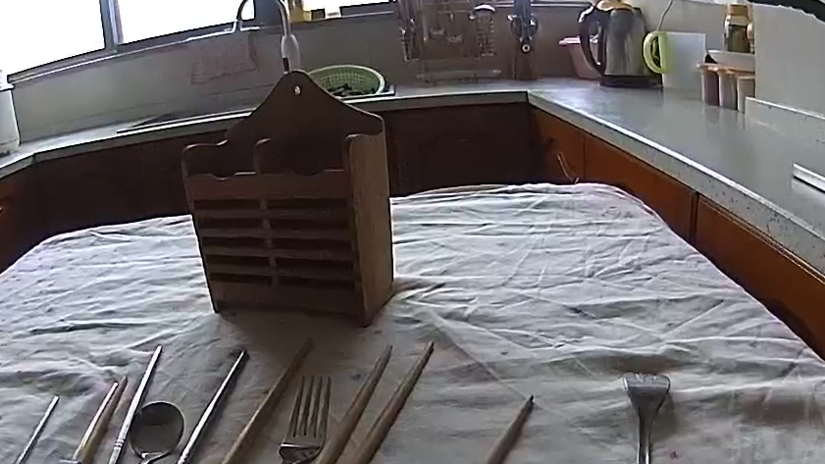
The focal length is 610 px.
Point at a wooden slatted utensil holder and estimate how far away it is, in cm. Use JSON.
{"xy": [291, 206], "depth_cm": 43.7}
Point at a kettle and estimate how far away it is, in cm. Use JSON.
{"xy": [613, 28], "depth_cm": 142.2}
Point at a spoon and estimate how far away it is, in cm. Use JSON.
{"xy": [161, 427], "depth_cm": 32.8}
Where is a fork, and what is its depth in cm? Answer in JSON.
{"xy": [308, 423], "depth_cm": 33.9}
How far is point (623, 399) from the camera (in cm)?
31.8
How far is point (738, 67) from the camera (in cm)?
95.0
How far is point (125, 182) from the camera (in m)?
1.639
